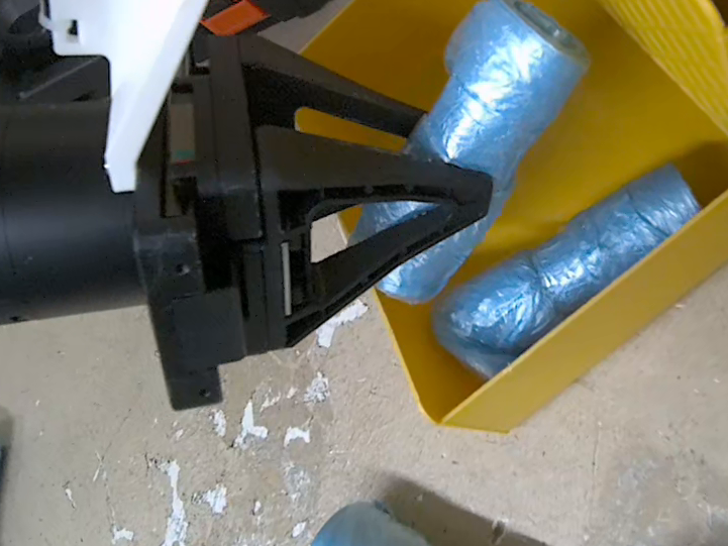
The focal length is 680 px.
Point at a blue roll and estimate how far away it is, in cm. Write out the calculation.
Position in the image: (517, 64)
Endpoints: (417, 124), (515, 183)
Size in pixels = √((515 − 417)² + (183 − 124)²) = 114 px
Real size ≈ 3.6 cm
Depth = focal length × real size ÷ size in pixels = 680 × 3.6 ÷ 114 = 21.5 cm
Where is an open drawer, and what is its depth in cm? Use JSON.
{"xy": [597, 351], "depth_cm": 25.7}
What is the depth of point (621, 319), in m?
0.244
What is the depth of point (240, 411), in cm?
35.2
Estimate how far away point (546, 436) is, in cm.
27.6
